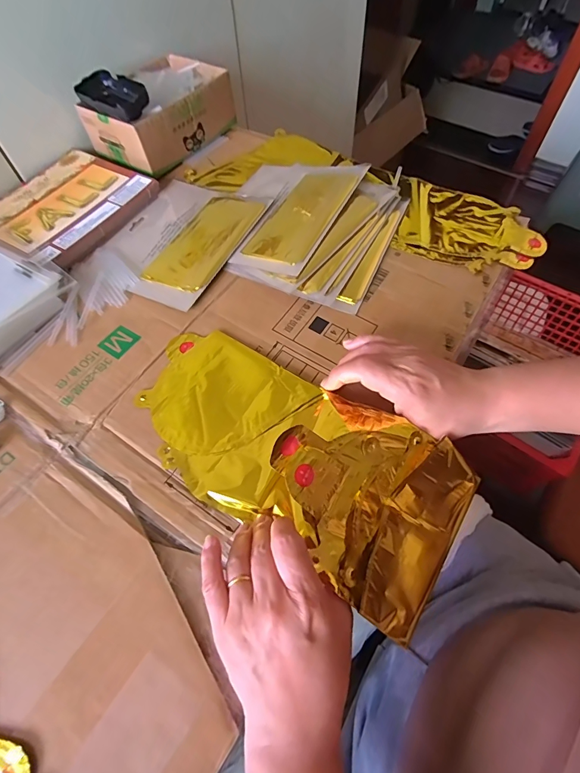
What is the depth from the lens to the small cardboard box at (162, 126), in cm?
55.0
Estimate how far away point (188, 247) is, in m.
0.46
